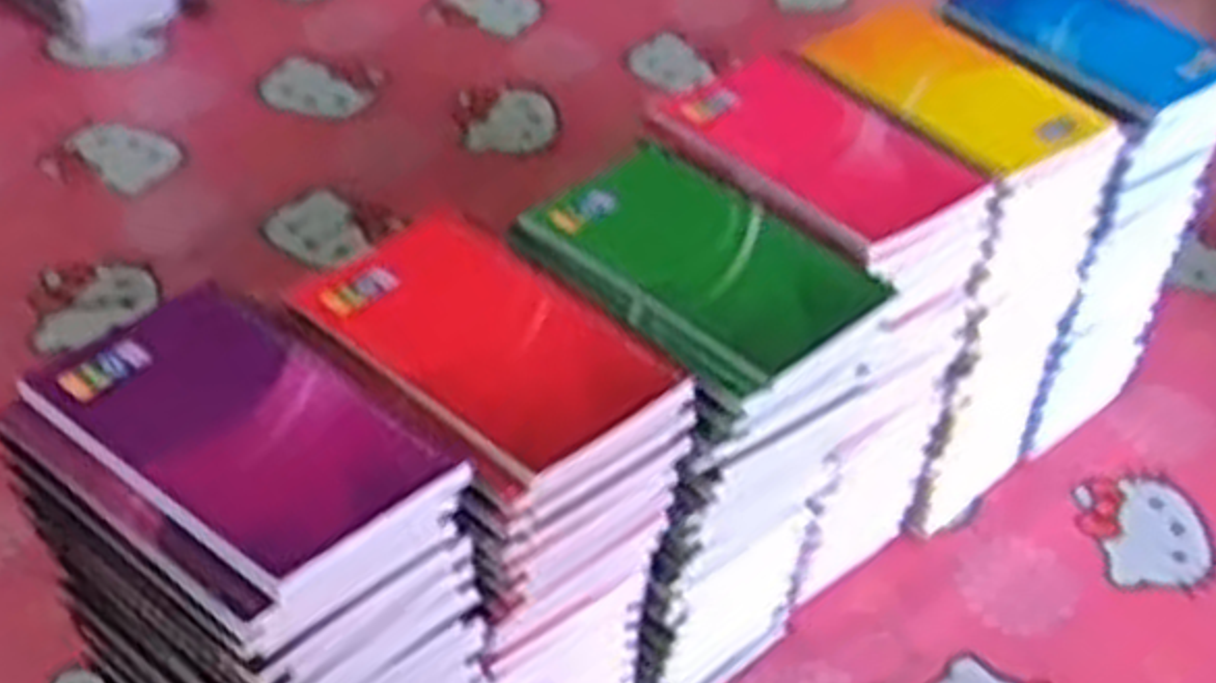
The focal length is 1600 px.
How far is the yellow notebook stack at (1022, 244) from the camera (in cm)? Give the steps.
Opposite edges: (854, 19), (966, 515)
Real size ≈ 26.0 cm
Size in pixels = sqrt((966 - 854)^2 + (515 - 19)^2) = 508 px
Depth = focal length * real size / size in pixels = 1600 * 26.0 / 508 = 81.9 cm
